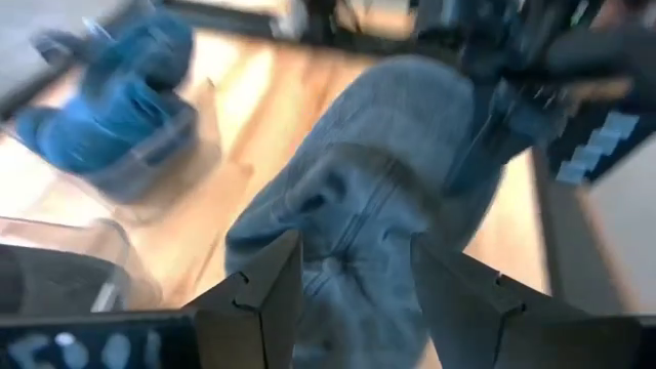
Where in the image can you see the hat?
[379, 175]

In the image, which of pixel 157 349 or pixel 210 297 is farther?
pixel 210 297

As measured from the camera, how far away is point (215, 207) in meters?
0.415

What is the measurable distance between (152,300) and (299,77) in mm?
415

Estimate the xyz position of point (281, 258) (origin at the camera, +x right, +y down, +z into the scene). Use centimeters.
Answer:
(-1.2, 1.7, 8.1)

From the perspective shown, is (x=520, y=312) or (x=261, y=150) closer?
(x=520, y=312)

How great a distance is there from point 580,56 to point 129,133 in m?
0.373

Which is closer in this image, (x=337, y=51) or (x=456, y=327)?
(x=456, y=327)

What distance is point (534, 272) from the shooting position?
15.32 inches

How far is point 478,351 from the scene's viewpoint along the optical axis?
0.070 metres

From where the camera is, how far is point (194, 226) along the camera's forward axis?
15.62 inches

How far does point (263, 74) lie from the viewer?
57.9 centimetres

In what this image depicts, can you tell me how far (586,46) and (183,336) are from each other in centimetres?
21.4

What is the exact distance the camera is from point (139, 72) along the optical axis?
31.7cm

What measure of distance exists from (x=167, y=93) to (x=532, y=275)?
1.496 feet

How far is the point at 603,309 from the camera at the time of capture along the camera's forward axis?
1.229 ft

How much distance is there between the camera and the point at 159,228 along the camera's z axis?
1.277ft

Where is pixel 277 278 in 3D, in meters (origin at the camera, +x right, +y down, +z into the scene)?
(-0.011, 0.019, 0.071)
